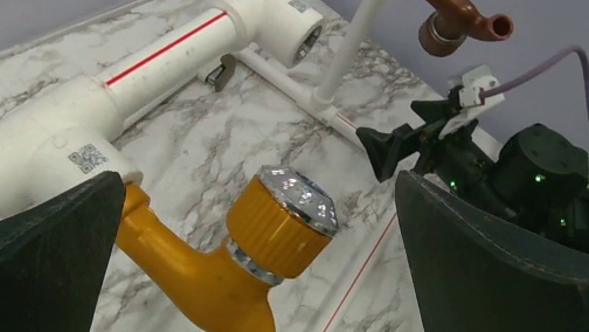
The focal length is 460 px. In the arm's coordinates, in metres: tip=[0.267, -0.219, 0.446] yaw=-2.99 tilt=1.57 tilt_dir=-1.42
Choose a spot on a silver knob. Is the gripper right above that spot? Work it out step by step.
Silver knob: pixel (297, 194)
Going straight down, the gripper lands at: (245, 215)
Offset right in the picture: about 0.017 m
Offset up in the picture: about 0.005 m
Picture right, in the arm's axes = (cos(yaw), sin(yaw)) = (cos(-2.99), sin(-2.99)) = (-0.989, -0.151)
Picture up, in the arm's axes = (-sin(yaw), cos(yaw)) = (0.151, -0.989)
Move = offset right * picture right + offset up * picture up = 0.017 * (-0.989, -0.151) + 0.005 * (0.151, -0.989) = (-0.016, -0.008) m
New position = tip + move = (0.267, -0.219) + (-0.016, -0.008) = (0.251, -0.227) m
Length of the move = sqrt((-0.016)^2 + (-0.008)^2) = 0.018 m
Lined up (within 0.02 m)? 0.018 < 0.02, so yes
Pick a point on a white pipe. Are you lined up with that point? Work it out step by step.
White pipe: pixel (171, 48)
Going straight down, the gripper lands at: (245, 215)
Offset right in the picture: about -0.040 m
Offset up in the picture: about 0.094 m
Picture right, in the arm's axes = (cos(yaw), sin(yaw)) = (cos(-2.99), sin(-2.99)) = (-0.989, -0.151)
Picture up, in the arm's axes = (-sin(yaw), cos(yaw)) = (0.151, -0.989)
Move = offset right * picture right + offset up * picture up = -0.040 * (-0.989, -0.151) + 0.094 * (0.151, -0.989) = (0.054, -0.087) m
New position = tip + move = (0.267, -0.219) + (0.054, -0.087) = (0.321, -0.306) m
Length of the move = sqrt(0.054^2 + (-0.087)^2) = 0.102 m
Lined up (within 0.02 m)? 0.102 >= 0.02, so no
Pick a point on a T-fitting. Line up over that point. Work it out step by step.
T-fitting: pixel (30, 160)
Going straight down, the gripper lands at: (245, 215)
Offset right in the picture: about -0.082 m
Offset up in the picture: about 0.020 m
Picture right, in the arm's axes = (cos(yaw), sin(yaw)) = (cos(-2.99), sin(-2.99)) = (-0.989, -0.151)
Picture up, in the arm's axes = (-sin(yaw), cos(yaw)) = (0.151, -0.989)
Move = offset right * picture right + offset up * picture up = -0.082 * (-0.989, -0.151) + 0.020 * (0.151, -0.989) = (0.084, -0.007) m
New position = tip + move = (0.267, -0.219) + (0.084, -0.007) = (0.351, -0.226) m
Length of the move = sqrt(0.084^2 + (-0.007)^2) = 0.084 m
Lined up before the move (within 0.02 m)? 0.084 >= 0.02, so no
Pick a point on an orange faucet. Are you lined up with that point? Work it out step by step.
Orange faucet: pixel (217, 289)
Going straight down, the gripper lands at: (245, 215)
Offset right in the picture: about -0.005 m
Offset up in the picture: about -0.018 m
Picture right, in the arm's axes = (cos(yaw), sin(yaw)) = (cos(-2.99), sin(-2.99)) = (-0.989, -0.151)
Picture up, in the arm's axes = (-sin(yaw), cos(yaw)) = (0.151, -0.989)
Move = offset right * picture right + offset up * picture up = -0.005 * (-0.989, -0.151) + (-0.018) * (0.151, -0.989) = (0.002, 0.019) m
New position = tip + move = (0.267, -0.219) + (0.002, 0.019) = (0.269, -0.200) m
Length of the move = sqrt(0.002^2 + 0.019^2) = 0.019 m
Lined up (within 0.02 m)? 0.019 < 0.02, so yes
